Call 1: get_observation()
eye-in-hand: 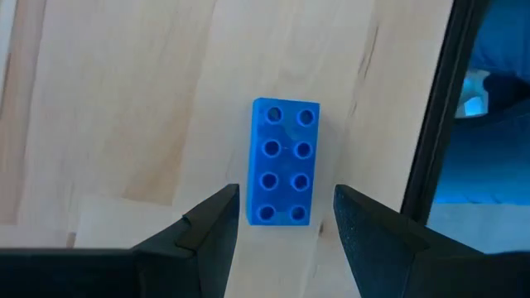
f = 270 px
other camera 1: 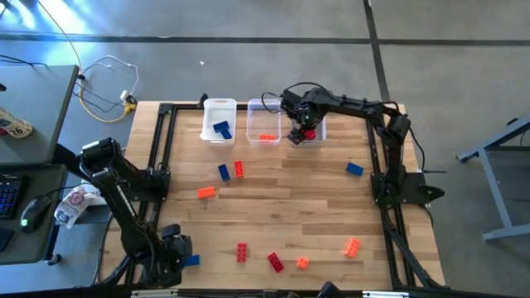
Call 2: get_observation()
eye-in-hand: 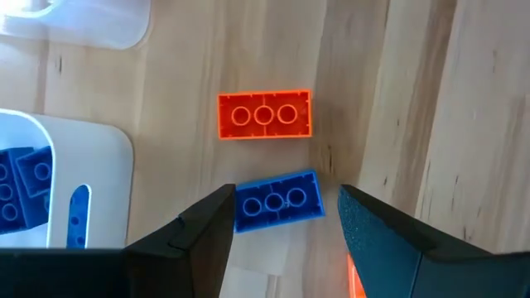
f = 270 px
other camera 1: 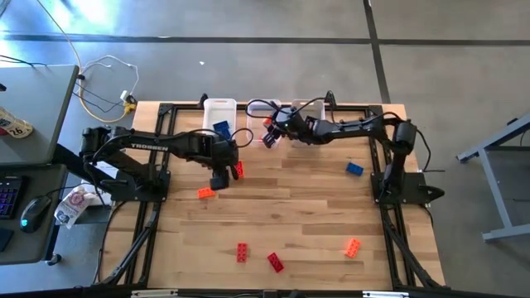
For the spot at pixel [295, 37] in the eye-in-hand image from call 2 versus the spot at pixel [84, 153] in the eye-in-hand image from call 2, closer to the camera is the spot at pixel [84, 153] in the eye-in-hand image from call 2.
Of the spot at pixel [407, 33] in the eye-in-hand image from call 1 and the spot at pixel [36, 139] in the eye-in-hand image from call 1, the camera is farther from the spot at pixel [407, 33] in the eye-in-hand image from call 1.
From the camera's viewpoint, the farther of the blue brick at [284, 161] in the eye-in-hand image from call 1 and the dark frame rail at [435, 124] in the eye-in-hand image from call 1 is the dark frame rail.
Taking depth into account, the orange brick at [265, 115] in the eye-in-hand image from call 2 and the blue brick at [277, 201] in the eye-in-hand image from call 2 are 6 cm apart.
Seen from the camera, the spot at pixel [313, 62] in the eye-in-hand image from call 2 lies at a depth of 20 cm.
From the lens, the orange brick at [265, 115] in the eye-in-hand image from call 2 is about 19 cm away.
